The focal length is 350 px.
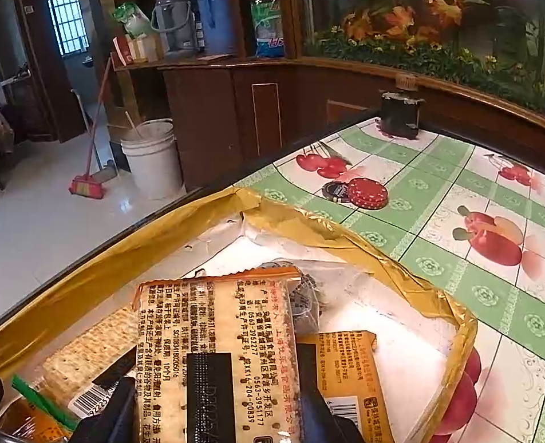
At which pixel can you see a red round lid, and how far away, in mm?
(372, 196), 314 mm

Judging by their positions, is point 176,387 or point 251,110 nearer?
point 176,387

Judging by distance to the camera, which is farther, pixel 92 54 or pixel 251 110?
pixel 92 54

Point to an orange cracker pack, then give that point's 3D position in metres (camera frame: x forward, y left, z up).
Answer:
[217,416], at (0.092, 0.015, -0.057)

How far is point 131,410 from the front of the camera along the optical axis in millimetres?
87

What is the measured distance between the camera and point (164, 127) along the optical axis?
1.79 meters

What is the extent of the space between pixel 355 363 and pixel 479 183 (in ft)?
1.08

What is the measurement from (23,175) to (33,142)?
3.732 feet

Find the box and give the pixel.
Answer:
(423, 296)

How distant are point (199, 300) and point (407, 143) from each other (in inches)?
16.62

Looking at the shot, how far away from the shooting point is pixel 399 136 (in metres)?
0.48

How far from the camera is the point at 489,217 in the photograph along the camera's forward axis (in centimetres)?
31.1

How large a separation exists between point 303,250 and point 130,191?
6.483 feet

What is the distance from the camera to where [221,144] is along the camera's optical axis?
1.52 meters

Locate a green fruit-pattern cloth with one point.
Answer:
(492, 221)

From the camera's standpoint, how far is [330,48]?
121.7 cm

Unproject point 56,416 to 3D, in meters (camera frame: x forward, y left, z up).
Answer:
(0.116, 0.095, -0.084)

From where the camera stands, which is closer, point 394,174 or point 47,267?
point 394,174

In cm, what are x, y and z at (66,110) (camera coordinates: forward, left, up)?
(301.9, 199.6, 123.9)

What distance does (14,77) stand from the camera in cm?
312.8

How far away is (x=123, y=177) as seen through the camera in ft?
7.12
